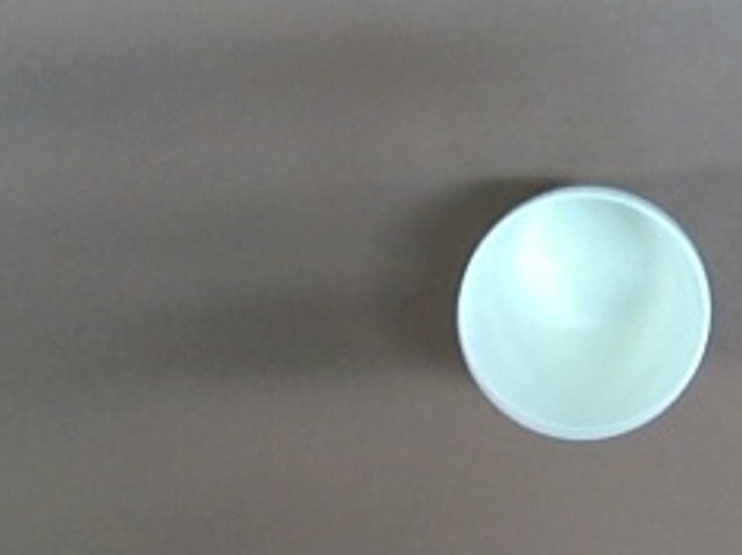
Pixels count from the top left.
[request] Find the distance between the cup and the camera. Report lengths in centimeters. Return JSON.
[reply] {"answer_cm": 43.9}
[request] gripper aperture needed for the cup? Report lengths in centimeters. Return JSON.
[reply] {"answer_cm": 7.8}
